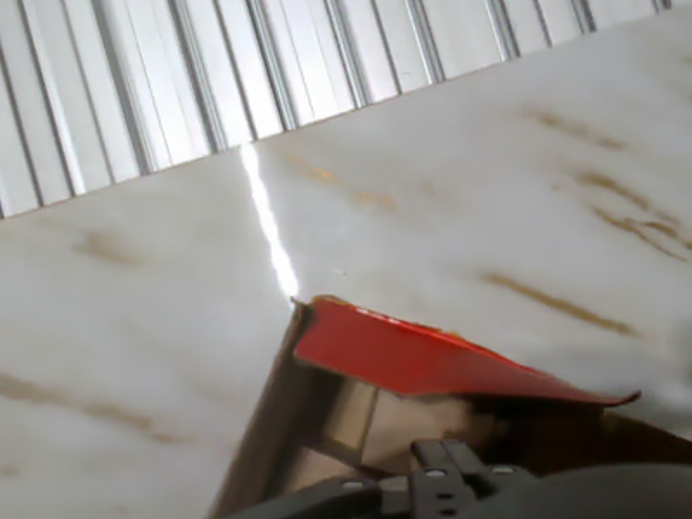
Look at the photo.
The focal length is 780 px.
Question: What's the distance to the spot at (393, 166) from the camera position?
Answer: about 46.3 cm

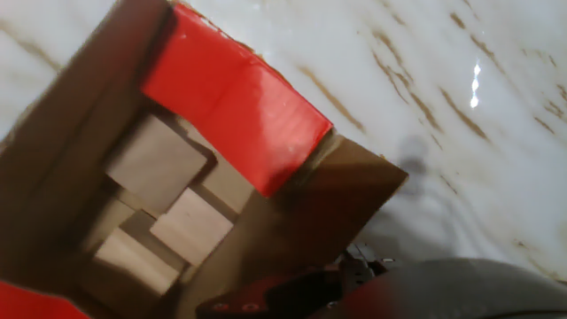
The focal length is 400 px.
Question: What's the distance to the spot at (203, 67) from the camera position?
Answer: about 24.2 cm

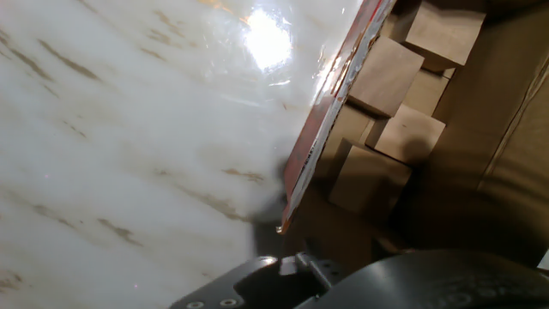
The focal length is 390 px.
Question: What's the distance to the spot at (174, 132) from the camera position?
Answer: about 41.3 cm

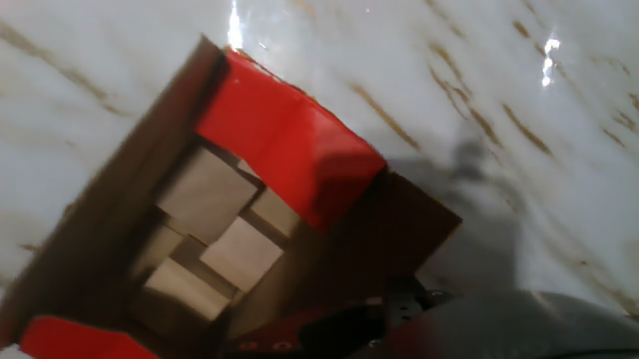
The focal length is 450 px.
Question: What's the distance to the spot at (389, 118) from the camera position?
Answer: about 41.5 cm

